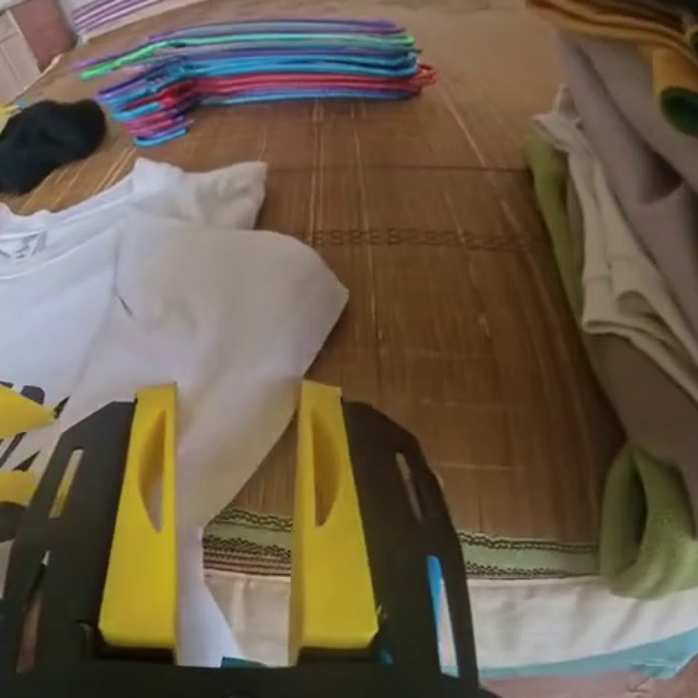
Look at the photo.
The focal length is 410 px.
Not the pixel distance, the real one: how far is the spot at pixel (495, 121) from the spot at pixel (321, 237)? Around 0.368m.
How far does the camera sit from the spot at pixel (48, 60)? It's 1.649m away.
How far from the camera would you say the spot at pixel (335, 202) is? 0.427m, roughly.
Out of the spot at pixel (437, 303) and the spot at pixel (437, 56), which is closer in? Should be the spot at pixel (437, 303).
